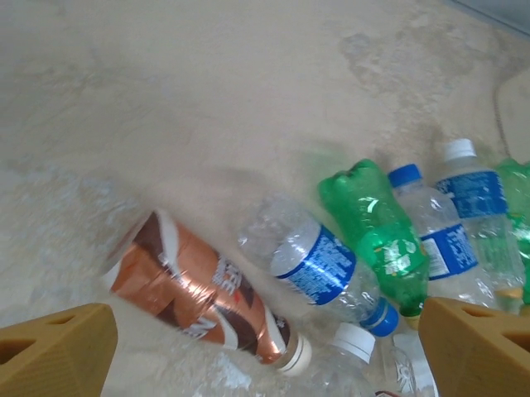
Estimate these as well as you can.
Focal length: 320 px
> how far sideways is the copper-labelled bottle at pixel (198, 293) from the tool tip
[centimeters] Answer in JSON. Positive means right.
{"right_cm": -4}
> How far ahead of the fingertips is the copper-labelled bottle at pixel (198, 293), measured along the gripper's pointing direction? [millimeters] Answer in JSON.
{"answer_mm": 80}
